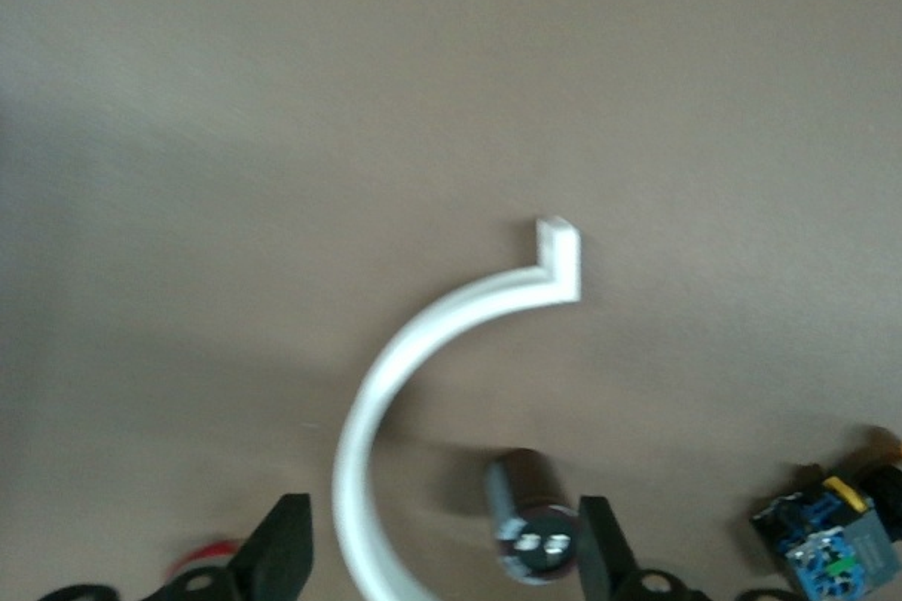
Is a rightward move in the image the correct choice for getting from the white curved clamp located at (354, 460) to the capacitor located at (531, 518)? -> Yes
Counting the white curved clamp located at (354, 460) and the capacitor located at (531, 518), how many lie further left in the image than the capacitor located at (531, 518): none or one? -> One
